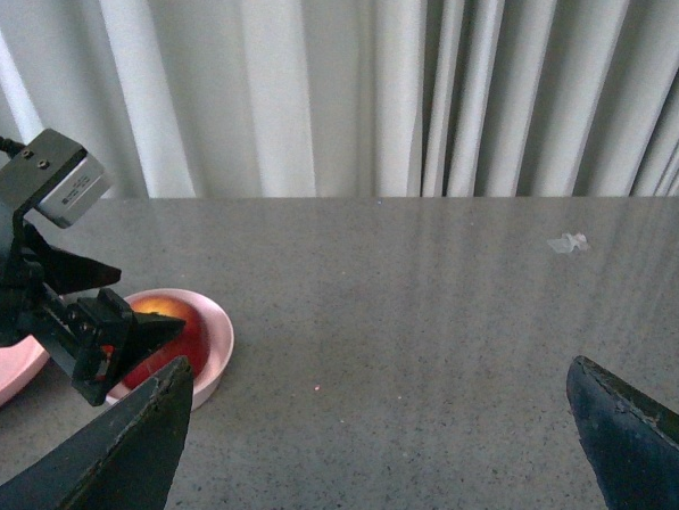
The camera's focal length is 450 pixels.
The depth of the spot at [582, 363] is 9.5 cm.
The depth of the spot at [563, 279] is 52.5 cm.
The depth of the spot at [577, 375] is 9.6 cm.
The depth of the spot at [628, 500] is 8.0 cm.
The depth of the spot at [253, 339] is 44.3 cm.
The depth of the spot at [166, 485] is 8.7 cm.
